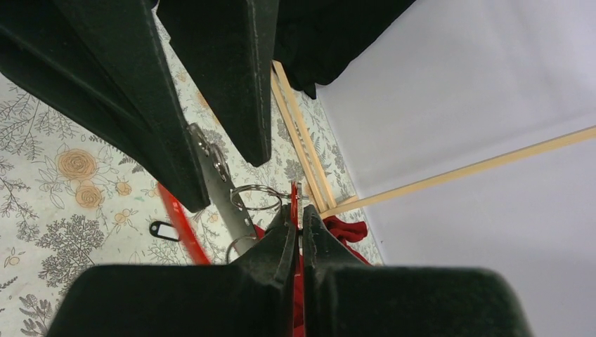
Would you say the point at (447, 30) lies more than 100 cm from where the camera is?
no
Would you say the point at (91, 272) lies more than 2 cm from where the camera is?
yes
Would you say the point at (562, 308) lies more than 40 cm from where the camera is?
yes
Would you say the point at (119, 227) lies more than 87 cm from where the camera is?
no
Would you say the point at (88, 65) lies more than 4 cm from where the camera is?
yes
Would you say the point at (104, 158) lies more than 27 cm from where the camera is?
yes
